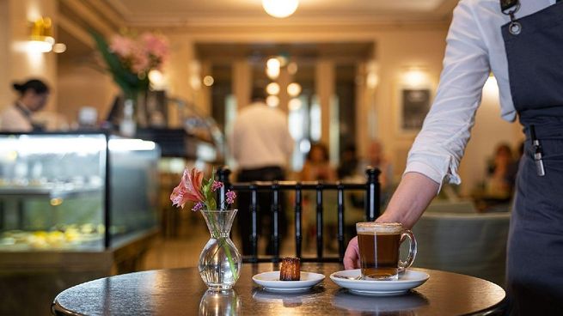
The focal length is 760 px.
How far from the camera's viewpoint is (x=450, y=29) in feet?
5.62

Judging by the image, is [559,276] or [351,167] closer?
[559,276]

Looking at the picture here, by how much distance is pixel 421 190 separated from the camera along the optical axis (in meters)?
1.59

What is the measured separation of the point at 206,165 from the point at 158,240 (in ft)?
19.2

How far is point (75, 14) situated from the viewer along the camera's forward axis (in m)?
9.75

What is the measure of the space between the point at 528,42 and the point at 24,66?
7.18 m

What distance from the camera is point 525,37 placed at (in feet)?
5.11

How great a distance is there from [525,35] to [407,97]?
10564 millimetres

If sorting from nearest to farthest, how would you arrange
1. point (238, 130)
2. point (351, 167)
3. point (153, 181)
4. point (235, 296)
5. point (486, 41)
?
point (235, 296), point (486, 41), point (153, 181), point (238, 130), point (351, 167)

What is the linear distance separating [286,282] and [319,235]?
808 millimetres

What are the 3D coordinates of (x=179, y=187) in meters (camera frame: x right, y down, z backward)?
(-0.19, 0.05, -1.37)

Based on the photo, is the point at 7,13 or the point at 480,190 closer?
the point at 7,13

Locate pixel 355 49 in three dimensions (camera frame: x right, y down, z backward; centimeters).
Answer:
(126, -185, -1293)

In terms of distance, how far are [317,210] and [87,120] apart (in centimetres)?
283

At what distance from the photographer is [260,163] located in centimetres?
679

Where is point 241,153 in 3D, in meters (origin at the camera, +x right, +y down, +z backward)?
(-0.36, -0.04, -6.87)

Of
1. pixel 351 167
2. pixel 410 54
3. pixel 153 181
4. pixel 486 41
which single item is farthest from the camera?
pixel 410 54

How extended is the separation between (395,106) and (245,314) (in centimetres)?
1105

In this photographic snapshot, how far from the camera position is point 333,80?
1394cm

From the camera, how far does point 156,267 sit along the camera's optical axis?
6.40m

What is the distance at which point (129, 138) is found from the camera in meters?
4.20

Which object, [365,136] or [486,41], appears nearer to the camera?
[486,41]

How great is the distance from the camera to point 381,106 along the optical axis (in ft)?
39.4
